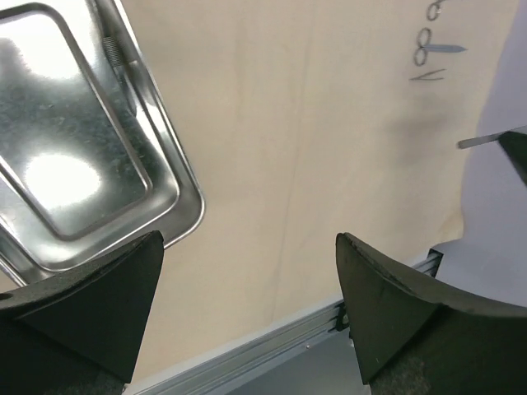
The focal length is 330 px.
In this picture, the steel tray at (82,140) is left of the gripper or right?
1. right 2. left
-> 2
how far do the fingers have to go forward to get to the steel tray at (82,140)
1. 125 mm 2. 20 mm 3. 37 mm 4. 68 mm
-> 1
